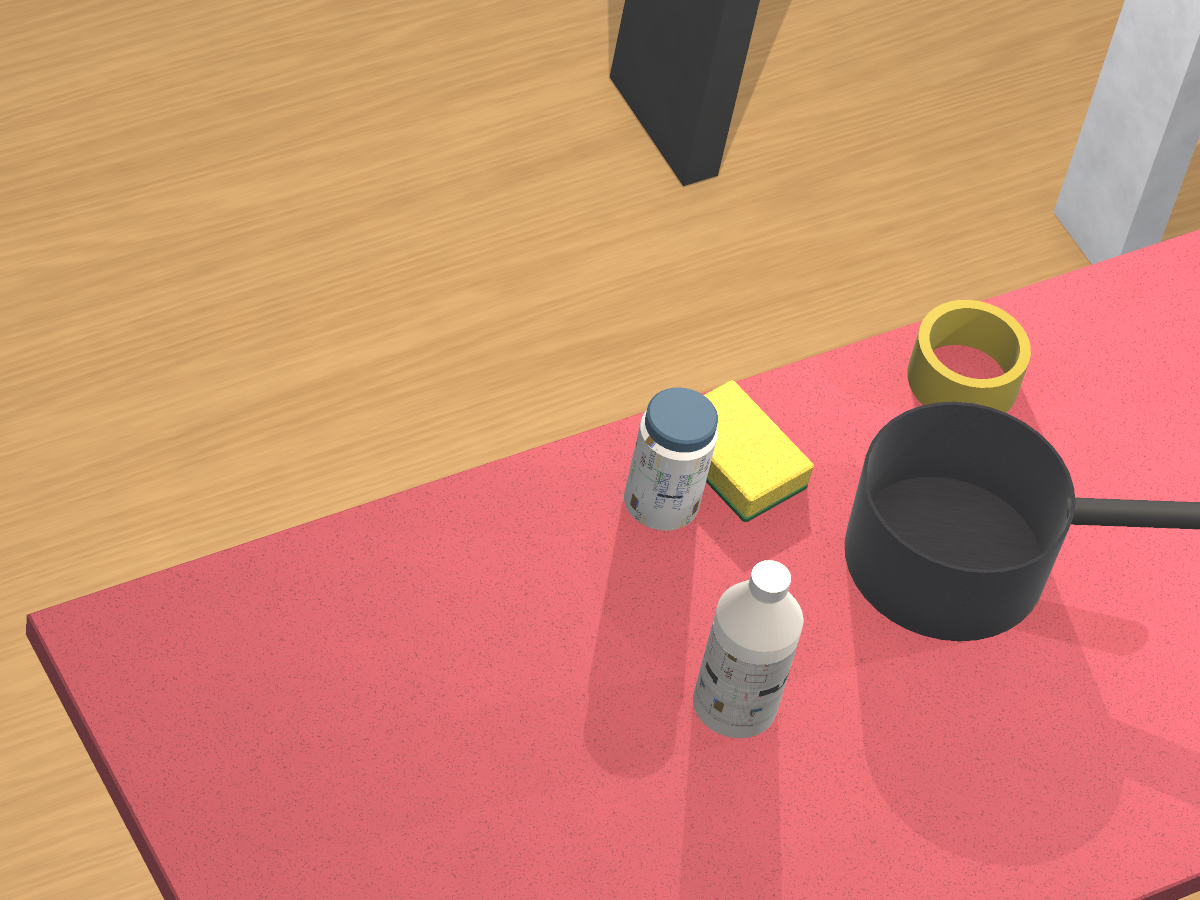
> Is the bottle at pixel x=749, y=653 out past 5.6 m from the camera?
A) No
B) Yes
A) No
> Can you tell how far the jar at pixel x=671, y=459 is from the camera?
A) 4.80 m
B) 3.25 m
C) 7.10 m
B) 3.25 m
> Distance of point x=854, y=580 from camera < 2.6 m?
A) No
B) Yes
A) No
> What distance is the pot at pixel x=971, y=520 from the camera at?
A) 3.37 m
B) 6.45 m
A) 3.37 m
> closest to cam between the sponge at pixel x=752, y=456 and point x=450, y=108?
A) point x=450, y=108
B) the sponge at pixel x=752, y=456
B) the sponge at pixel x=752, y=456
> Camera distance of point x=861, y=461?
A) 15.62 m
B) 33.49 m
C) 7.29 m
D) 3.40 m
D) 3.40 m
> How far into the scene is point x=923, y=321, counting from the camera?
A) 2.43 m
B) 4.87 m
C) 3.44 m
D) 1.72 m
C) 3.44 m
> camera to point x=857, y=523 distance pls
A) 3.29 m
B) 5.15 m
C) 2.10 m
A) 3.29 m
